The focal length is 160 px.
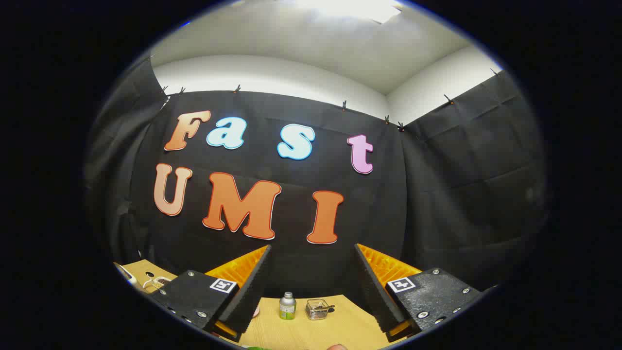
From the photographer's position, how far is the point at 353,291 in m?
0.680

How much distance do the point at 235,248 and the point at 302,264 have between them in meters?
0.339

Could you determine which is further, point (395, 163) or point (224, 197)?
point (395, 163)

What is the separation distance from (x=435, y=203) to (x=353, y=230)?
1.871 feet

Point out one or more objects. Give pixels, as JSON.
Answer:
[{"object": "table", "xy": [301, 333]}]

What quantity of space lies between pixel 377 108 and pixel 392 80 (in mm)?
777

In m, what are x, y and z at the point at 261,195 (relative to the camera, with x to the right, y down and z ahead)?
(-0.261, 0.076, 0.737)

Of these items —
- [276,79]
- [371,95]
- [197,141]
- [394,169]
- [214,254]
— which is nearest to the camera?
[214,254]

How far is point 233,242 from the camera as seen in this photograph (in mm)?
632

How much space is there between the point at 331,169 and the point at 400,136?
87.9 centimetres

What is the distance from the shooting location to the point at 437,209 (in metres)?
0.767

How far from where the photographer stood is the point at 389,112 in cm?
212.3

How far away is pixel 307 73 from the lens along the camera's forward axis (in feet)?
6.048

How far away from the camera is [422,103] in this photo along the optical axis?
149.1 centimetres

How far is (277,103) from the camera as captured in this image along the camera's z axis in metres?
1.016

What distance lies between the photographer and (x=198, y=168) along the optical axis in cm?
68.7

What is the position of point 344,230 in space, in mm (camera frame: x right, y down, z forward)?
(150, 296, 792)

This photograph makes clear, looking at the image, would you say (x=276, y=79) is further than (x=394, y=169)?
Yes
